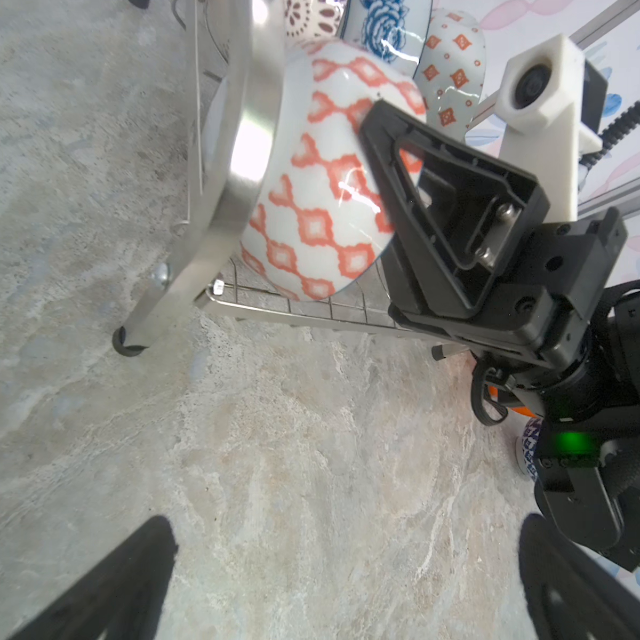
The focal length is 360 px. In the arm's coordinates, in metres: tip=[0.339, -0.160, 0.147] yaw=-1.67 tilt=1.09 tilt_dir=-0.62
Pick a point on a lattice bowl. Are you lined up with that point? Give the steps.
Lattice bowl: pixel (319, 222)
Spot straight below the gripper: (168, 511)
Offset right in the image ≈ -0.006 m (measured parallel to the ground, though from here the point appears right of the landing spot)
Offset up in the image ≈ 0.094 m
Image right, in the arm's axes = (cos(yaw), sin(yaw)) = (cos(-1.67), sin(-1.67)) = (-0.099, -0.995)
Image up, in the arm's axes = (-sin(yaw), cos(yaw)) = (0.995, -0.099)
Move = offset right × image right + offset up × image up = -0.006 × (-0.099, -0.995) + 0.094 × (0.995, -0.099) = (0.094, -0.003) m
Goal = tip + move = (0.339, -0.160) + (0.094, -0.003) = (0.433, -0.163) m
Distance to move = √(0.094² + (-0.003)²) = 0.094 m
Lined up (within 0.02 m)? 0.094 ≥ 0.02, so no
